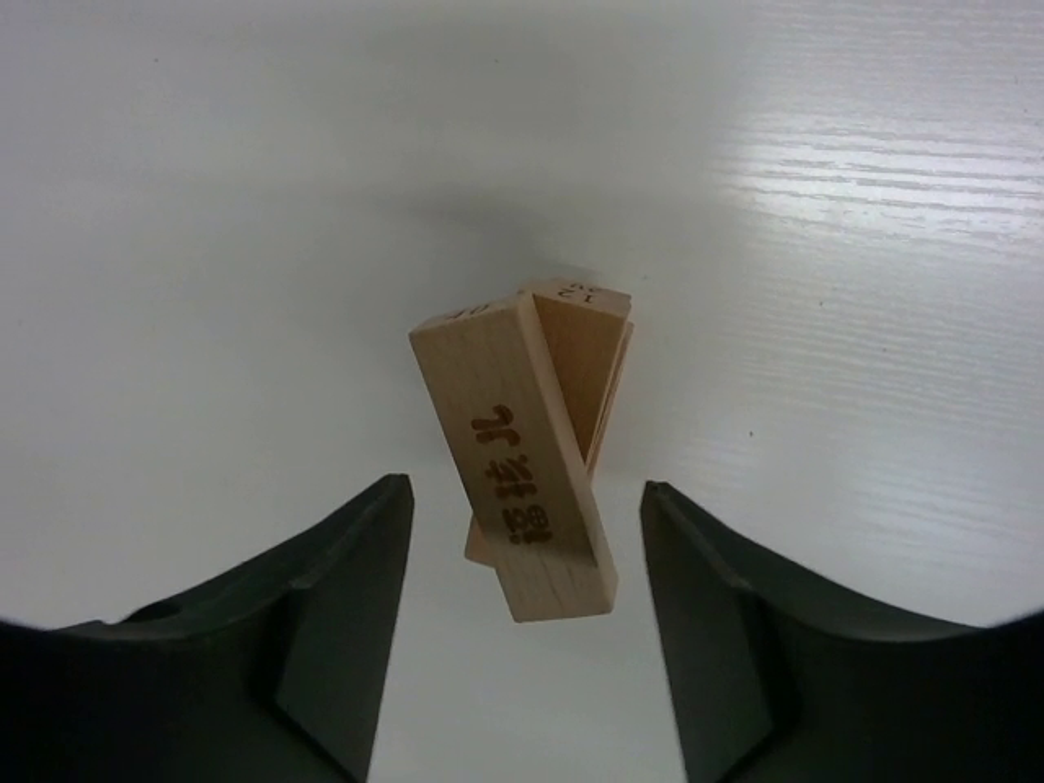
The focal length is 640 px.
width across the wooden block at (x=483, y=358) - 0.026 m
